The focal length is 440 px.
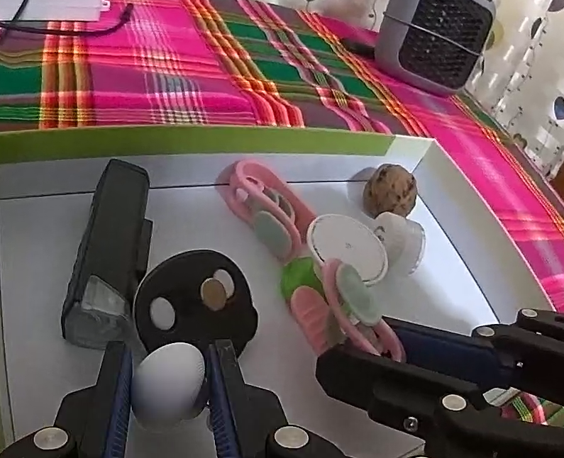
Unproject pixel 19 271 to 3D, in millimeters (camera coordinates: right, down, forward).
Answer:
(-93, 15, 136)

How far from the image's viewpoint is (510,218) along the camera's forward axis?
0.315m

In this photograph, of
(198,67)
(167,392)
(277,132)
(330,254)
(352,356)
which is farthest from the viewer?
(198,67)

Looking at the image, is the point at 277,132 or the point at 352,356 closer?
the point at 352,356

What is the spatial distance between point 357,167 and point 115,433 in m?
0.196

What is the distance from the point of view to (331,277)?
0.470 feet

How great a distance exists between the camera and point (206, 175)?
195 mm

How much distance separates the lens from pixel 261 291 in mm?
174

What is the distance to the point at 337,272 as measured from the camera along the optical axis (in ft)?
0.471

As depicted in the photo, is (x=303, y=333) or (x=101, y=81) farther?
(x=101, y=81)

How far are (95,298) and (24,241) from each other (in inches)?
2.21

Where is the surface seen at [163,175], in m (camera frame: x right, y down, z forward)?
(-0.051, -0.023, 0.183)

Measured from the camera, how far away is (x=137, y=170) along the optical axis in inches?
6.08

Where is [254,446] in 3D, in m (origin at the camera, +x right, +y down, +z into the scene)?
(-0.003, 0.041, 0.077)

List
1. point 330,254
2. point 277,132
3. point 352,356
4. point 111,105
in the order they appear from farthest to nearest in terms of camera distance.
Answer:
point 111,105 → point 277,132 → point 330,254 → point 352,356

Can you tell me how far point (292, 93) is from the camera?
11.98 inches

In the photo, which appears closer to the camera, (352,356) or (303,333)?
(352,356)

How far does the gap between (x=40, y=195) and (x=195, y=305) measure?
0.279ft

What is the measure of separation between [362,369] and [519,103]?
3.052 feet

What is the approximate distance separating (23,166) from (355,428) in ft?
0.530

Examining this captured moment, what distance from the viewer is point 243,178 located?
0.188m

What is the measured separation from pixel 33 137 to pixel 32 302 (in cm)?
6.1

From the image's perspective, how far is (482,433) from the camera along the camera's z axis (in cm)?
9.3
